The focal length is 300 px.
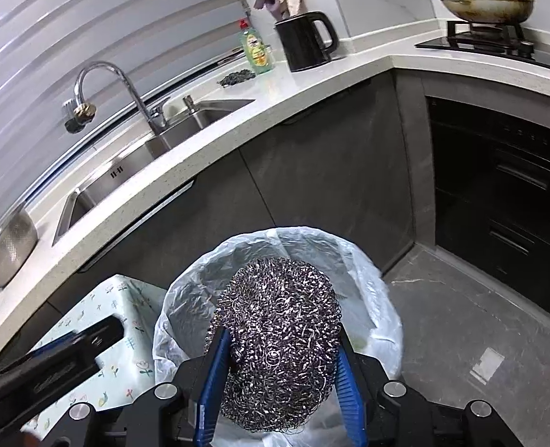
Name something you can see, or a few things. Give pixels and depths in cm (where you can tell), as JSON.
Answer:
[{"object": "steel wool scourer", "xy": [278, 342], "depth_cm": 10.6}, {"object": "hob", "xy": [518, 40]}]

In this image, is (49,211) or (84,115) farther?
(49,211)

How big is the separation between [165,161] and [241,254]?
0.31m

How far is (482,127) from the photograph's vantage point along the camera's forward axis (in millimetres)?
591

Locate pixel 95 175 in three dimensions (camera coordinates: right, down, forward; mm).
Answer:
(-610, -181, 876)

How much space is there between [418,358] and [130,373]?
34.53 inches

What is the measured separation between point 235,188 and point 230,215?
0.193 ft

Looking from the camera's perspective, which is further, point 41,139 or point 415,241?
point 415,241

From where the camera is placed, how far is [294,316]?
0.11 metres

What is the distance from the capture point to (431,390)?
0.72m

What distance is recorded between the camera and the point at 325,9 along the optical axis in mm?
732

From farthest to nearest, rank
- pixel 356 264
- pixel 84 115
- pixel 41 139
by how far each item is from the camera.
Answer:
pixel 41 139 > pixel 84 115 > pixel 356 264

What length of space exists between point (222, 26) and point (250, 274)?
1.21 m

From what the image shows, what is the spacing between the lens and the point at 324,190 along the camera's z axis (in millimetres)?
751

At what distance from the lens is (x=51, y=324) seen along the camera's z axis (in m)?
0.47

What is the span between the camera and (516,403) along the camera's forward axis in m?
0.55

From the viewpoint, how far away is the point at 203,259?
13.75 inches

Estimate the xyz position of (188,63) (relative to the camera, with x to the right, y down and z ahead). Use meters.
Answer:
(-0.332, -0.629, 1.002)
